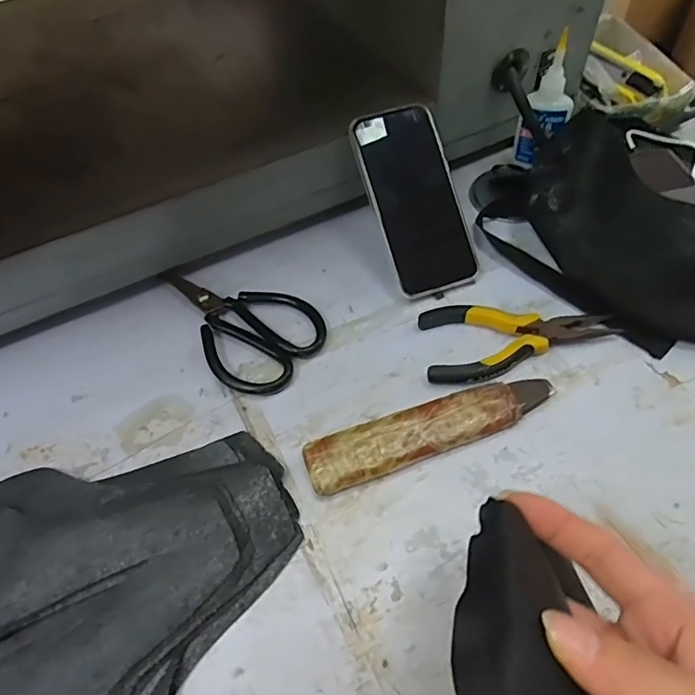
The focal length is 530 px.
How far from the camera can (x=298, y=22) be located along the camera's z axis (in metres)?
0.624

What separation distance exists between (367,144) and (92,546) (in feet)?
1.241

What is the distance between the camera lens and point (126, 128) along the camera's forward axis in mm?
507

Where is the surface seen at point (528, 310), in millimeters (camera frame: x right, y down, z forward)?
(157, -33, 460)

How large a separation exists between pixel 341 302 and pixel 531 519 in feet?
0.881

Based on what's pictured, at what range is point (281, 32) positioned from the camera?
608 mm

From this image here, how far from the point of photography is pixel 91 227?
1.384ft

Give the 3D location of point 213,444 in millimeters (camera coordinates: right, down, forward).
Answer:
(-101, 73, 399)

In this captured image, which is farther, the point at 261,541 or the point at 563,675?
the point at 261,541

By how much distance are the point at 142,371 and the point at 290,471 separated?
0.530 feet

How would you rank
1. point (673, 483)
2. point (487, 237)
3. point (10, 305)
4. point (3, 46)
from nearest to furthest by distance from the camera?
point (673, 483), point (10, 305), point (487, 237), point (3, 46)

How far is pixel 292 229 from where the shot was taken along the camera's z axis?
52.8 centimetres

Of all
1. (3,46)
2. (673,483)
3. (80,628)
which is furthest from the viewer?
(3,46)

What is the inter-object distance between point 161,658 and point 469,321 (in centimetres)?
32.5

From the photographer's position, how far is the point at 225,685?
0.311 m

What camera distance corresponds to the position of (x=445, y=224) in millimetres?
473

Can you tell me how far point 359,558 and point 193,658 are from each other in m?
0.116

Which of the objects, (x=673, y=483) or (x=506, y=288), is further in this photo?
(x=506, y=288)

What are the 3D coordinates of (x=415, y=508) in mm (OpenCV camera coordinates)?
(47, 111, 364)

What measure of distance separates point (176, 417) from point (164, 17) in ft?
1.755

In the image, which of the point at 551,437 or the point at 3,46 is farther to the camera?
the point at 3,46

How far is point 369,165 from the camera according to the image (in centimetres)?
46.4

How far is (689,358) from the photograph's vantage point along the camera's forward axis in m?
0.415
